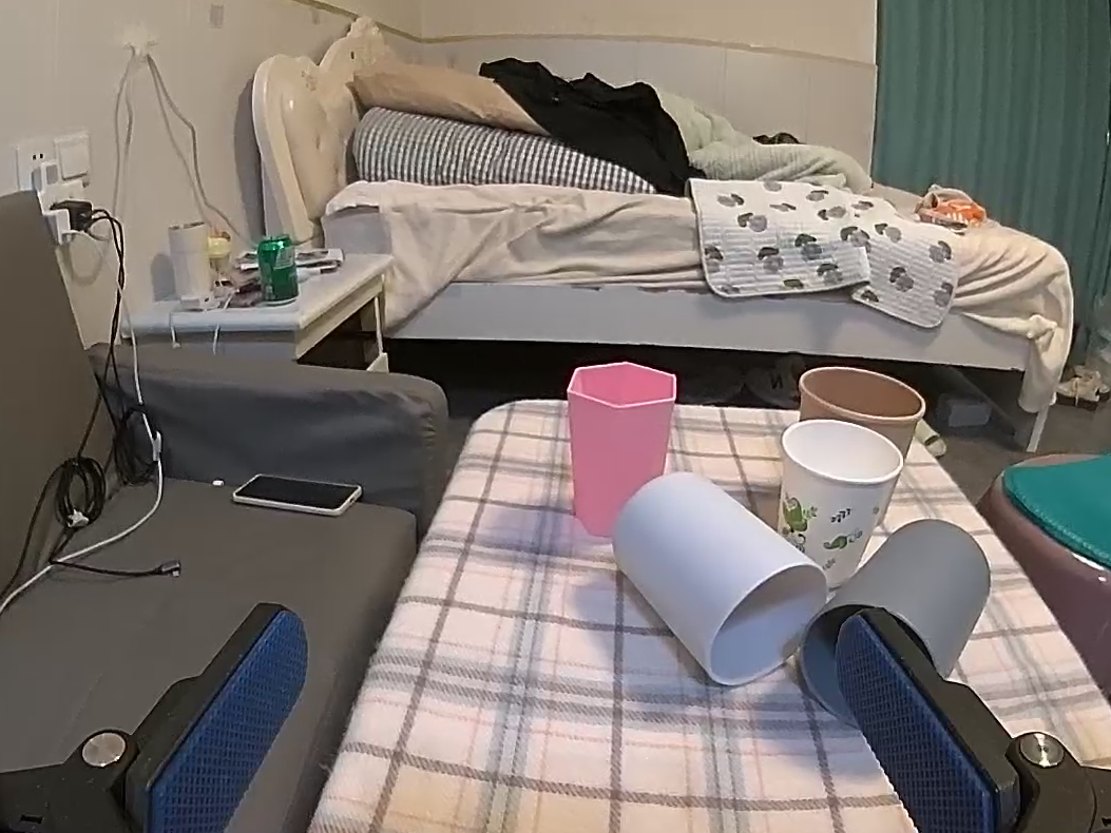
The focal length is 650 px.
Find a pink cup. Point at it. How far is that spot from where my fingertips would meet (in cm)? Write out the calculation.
Where the fingertips would meet: pixel (568, 597), depth ~ 13.1 cm
Pink cup: pixel (636, 422), depth ~ 36.4 cm
Ahead = object depth - fingertip depth = 36.4 - 13.1 = 23.3 cm
Right of the fingertips ~ 3.8 cm
Down from the fingertips ~ -3.8 cm
Total distance = sqrt(ahead**2 + right**2 + down**2) = sqrt(23.3**2 + 3.8**2 + (-3.8)**2) = 23.9 cm
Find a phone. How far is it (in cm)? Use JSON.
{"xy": [285, 494], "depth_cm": 77.8}
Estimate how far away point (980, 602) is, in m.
0.28
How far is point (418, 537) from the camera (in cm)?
81.5
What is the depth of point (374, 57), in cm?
181.3
